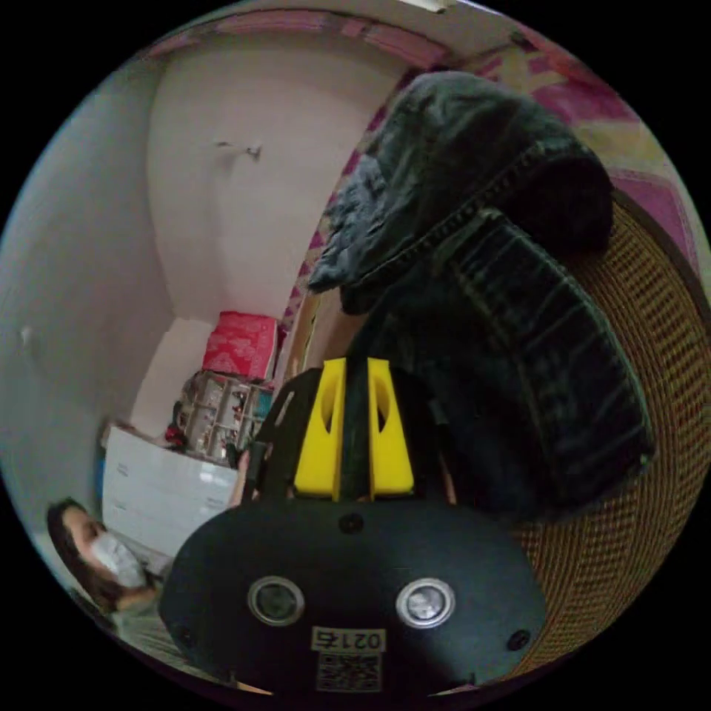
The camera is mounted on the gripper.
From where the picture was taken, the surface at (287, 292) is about 277.2 cm away.
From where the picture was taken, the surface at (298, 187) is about 149.7 cm away.
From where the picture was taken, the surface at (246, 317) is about 316.3 cm away.
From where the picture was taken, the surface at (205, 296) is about 279.6 cm away.
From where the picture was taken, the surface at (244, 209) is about 164.7 cm away.
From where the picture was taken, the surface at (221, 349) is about 294.1 cm away.
